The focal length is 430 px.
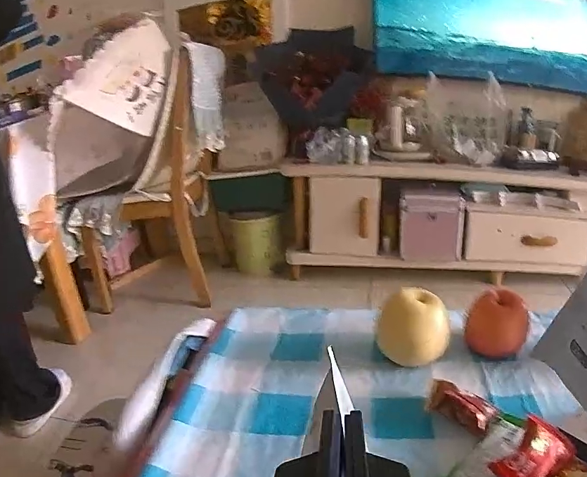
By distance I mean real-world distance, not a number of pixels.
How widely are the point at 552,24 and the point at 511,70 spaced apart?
10.95 inches

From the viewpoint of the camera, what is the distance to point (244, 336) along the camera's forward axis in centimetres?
50.7

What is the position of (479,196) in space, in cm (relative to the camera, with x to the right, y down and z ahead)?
(64.3, -16.4, 142.2)

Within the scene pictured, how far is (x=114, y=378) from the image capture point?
1164mm

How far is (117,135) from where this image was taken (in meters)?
1.305

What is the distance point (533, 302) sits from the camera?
4.389 ft

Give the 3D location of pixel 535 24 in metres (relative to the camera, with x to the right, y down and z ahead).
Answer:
(0.875, -0.876, 1.334)

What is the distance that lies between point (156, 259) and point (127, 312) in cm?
39.8

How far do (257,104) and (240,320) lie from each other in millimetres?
1223

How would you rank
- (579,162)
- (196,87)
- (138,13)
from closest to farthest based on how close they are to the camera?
(196,87), (579,162), (138,13)

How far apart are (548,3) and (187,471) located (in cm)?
182.4

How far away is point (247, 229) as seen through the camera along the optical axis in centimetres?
164.8

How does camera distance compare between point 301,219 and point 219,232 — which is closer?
point 301,219

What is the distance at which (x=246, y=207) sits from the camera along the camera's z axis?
1.658 meters

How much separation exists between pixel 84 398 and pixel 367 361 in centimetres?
99.4

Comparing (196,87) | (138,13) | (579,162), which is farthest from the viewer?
(138,13)

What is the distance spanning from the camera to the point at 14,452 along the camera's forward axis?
88.6cm

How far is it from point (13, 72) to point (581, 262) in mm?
2860

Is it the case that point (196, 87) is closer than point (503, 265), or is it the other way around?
point (196, 87)

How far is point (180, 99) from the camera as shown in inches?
49.84

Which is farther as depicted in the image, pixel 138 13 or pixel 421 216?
pixel 138 13

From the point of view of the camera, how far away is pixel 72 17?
1.746 m

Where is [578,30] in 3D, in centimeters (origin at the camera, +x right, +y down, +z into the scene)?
(105.9, -88.5, 129.2)
